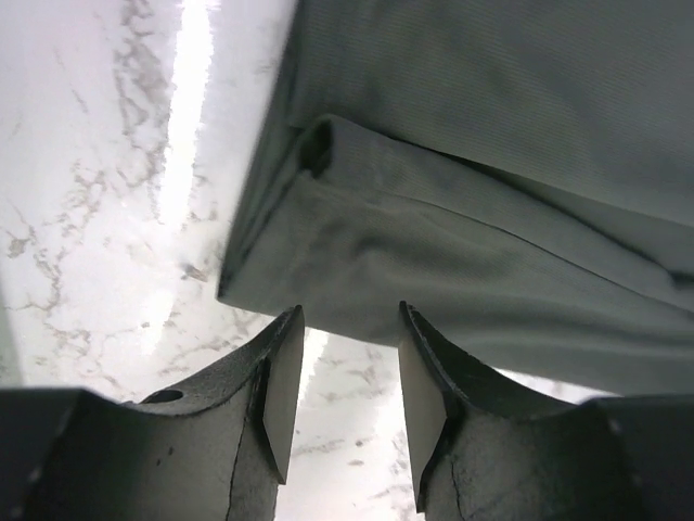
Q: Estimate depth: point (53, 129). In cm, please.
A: 15.2
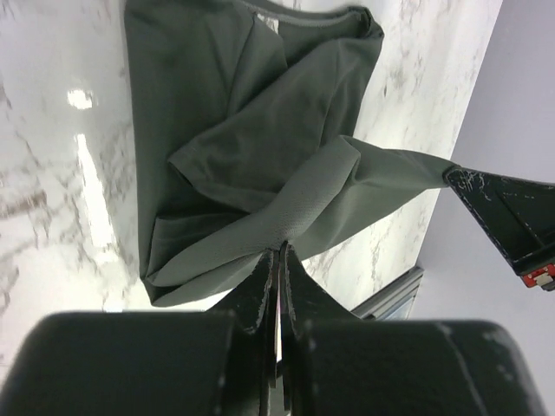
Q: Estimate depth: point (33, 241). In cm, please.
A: 19.7
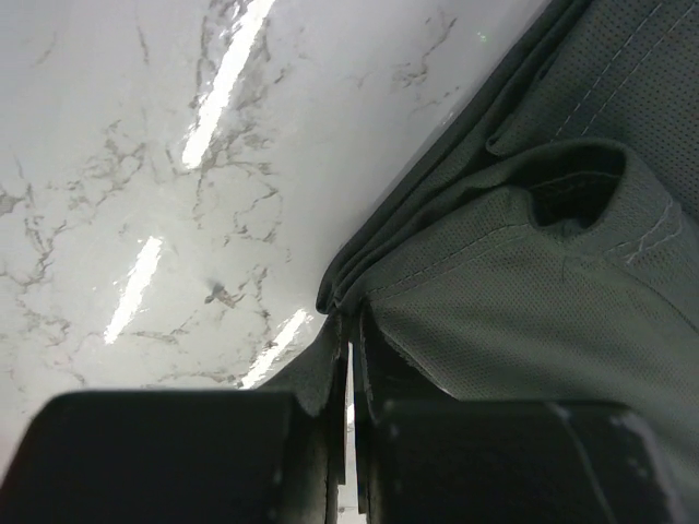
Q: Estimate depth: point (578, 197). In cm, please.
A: 12.6
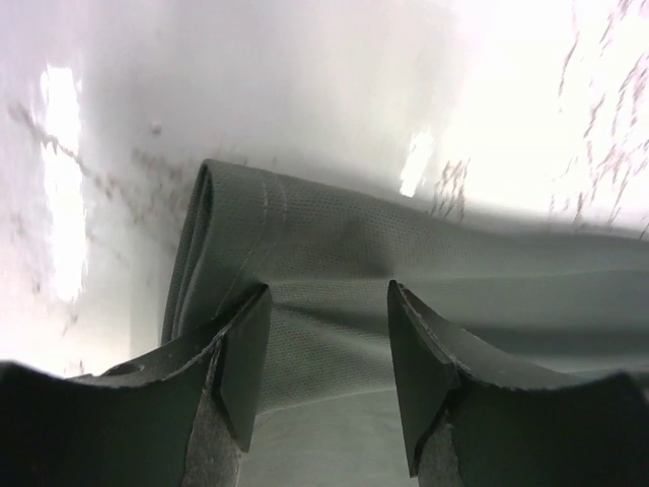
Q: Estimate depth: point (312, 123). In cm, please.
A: 12.8
